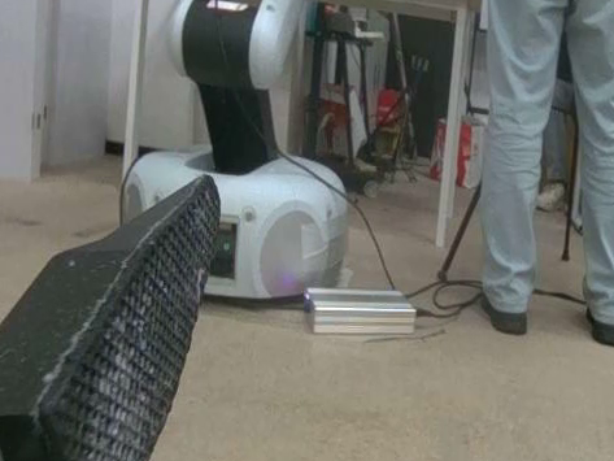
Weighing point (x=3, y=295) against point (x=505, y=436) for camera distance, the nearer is point (x=505, y=436).
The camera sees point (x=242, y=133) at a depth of 1.55 m.
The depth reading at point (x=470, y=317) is 1.50 m.
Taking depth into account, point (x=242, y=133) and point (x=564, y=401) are 0.86 m apart.
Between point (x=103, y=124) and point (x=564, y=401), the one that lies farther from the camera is point (x=103, y=124).
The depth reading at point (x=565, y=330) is 1.46 m.
